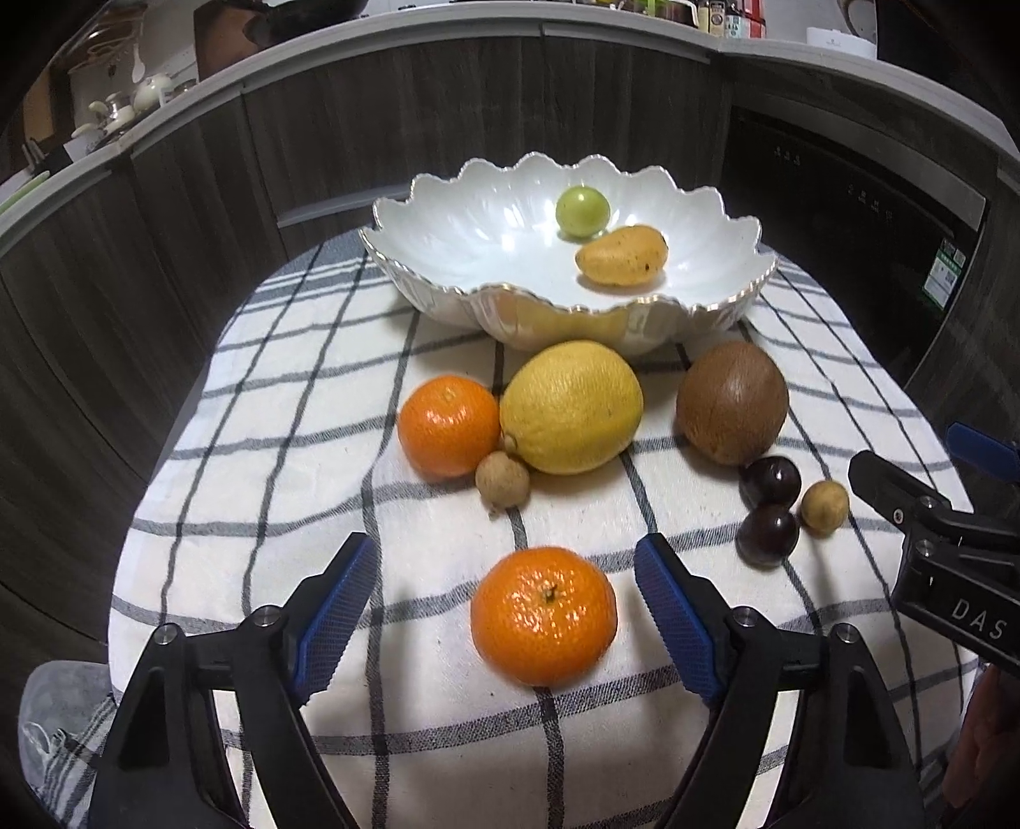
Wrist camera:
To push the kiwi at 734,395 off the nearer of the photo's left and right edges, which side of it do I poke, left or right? left
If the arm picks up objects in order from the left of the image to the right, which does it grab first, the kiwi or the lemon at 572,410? the lemon
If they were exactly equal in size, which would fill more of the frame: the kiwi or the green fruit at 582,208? the kiwi
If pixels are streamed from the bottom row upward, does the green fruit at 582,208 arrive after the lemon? yes
